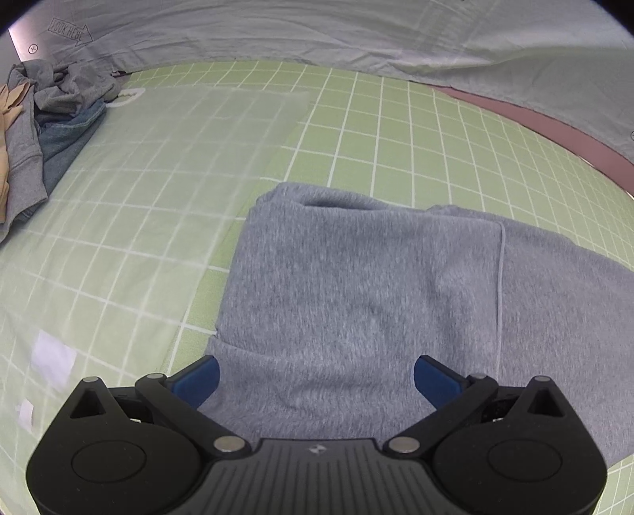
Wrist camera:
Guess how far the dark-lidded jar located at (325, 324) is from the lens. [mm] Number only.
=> No dark-lidded jar in view
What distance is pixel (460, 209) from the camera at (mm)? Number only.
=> 230
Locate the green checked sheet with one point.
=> (396, 131)
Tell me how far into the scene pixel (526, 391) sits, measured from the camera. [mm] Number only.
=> 73
